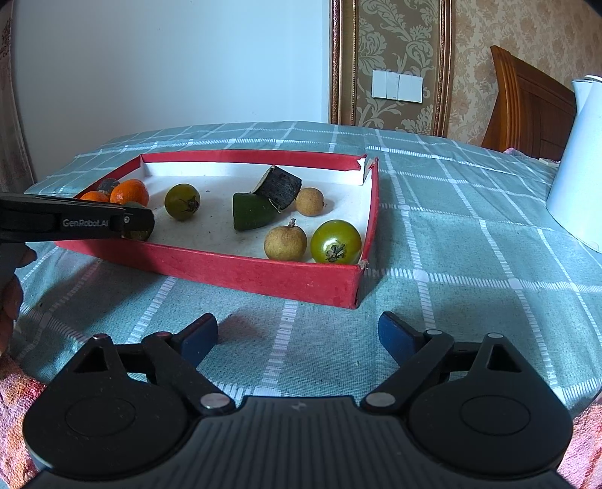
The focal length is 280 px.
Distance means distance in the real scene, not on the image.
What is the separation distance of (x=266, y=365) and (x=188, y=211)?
16.2 centimetres

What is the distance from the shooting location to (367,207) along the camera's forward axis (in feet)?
0.851

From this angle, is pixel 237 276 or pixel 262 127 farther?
pixel 262 127

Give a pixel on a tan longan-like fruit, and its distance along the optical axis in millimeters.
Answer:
(285, 243), 183 millimeters

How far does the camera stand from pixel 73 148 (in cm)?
76.5

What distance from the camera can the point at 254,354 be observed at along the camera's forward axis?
0.465 ft

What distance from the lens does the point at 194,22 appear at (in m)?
0.607

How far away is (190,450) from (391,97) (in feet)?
2.977

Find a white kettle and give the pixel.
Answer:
[579,166]

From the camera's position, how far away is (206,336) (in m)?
0.119

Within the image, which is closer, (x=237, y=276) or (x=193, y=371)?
(x=193, y=371)

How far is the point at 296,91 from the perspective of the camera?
2.566 feet

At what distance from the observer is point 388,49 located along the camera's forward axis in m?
0.638

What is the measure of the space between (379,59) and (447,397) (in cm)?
87.1

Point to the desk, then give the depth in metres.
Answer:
[452, 211], 0.269 metres

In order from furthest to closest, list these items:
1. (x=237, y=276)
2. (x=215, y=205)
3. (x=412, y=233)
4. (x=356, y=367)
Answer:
(x=215, y=205)
(x=412, y=233)
(x=237, y=276)
(x=356, y=367)

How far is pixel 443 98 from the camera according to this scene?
736 millimetres

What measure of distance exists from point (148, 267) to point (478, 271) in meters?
0.256

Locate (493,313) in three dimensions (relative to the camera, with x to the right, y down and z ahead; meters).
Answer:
(0.135, 0.043, 0.157)

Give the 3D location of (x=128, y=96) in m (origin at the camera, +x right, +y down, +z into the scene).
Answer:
(-0.570, -0.522, 0.713)
